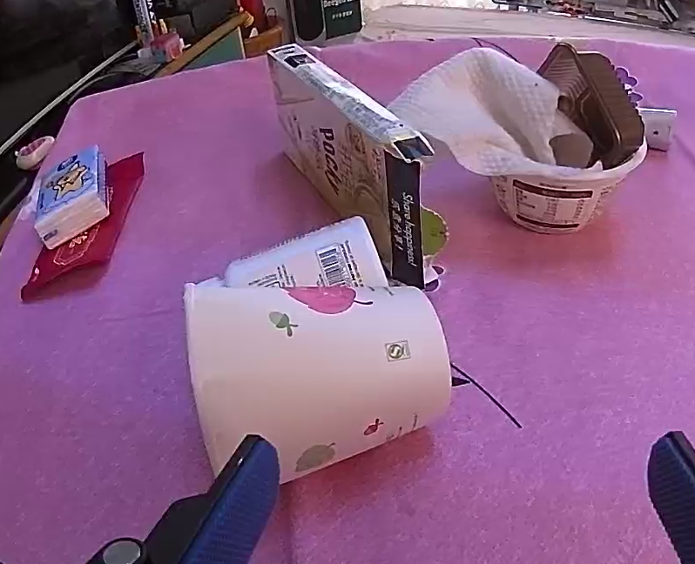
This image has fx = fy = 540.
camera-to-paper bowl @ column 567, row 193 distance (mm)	240
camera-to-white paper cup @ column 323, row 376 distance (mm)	165
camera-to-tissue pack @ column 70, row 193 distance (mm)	326
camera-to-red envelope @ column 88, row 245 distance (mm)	324
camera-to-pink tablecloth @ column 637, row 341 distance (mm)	215
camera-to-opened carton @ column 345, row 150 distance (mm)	256
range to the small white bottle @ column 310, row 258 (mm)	215
